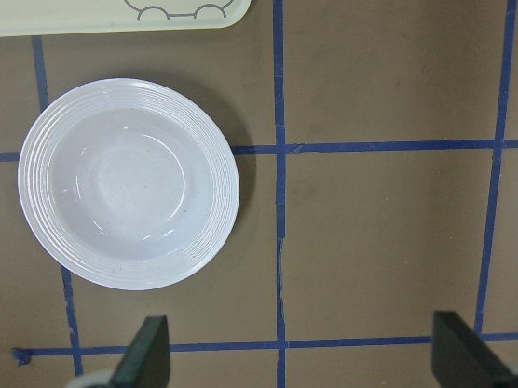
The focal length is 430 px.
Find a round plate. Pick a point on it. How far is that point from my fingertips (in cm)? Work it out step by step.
Where the fingertips would meet: pixel (297, 323), depth ~ 16.0 cm
Round plate: pixel (128, 179), depth ~ 46.4 cm
Forward = object depth - fingertip depth = 46.4 - 16.0 = 30.4 cm
Right of the fingertips ~ -15.9 cm
Down from the fingertips ~ -4.5 cm
Total distance = sqrt(forward**2 + right**2 + down**2) = sqrt(30.4**2 + (-15.9)**2 + (-4.5)**2) = 34.6 cm
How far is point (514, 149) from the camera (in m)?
0.473
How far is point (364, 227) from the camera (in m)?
0.491
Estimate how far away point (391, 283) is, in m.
0.508
